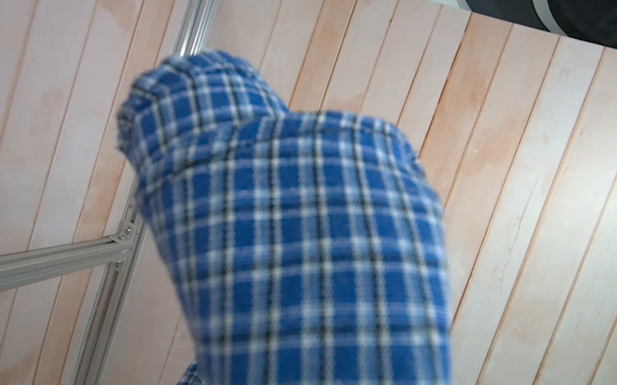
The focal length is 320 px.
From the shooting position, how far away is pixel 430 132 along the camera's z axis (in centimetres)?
54.7

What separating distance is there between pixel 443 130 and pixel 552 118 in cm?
16.3

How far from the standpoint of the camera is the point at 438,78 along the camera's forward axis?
54.5 centimetres

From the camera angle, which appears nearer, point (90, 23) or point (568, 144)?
point (90, 23)

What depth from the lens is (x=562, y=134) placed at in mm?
511

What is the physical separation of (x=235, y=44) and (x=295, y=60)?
11.9cm

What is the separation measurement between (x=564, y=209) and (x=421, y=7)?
381mm

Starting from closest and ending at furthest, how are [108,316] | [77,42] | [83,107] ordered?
[77,42] → [83,107] → [108,316]

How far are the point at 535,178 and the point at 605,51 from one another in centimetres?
20.6

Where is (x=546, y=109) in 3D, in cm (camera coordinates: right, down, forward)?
(37.4, -12.3, 51.6)

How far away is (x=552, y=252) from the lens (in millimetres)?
513

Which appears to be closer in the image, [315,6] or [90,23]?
[90,23]

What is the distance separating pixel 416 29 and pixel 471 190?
0.269m

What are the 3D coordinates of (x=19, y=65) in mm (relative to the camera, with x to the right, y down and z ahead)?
(-334, -137, 370)

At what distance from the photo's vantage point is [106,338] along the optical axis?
0.615 m

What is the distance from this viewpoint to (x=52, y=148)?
43.8cm

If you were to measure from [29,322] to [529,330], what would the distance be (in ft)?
2.551

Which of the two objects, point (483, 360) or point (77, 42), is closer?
point (77, 42)

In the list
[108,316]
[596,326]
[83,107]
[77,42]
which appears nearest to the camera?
[77,42]

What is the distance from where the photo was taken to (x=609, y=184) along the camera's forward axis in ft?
1.638

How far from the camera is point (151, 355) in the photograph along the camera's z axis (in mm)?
627

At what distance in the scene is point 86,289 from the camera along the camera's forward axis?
579 mm

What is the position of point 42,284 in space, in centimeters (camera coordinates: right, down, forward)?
(-40.5, 13.1, 48.9)
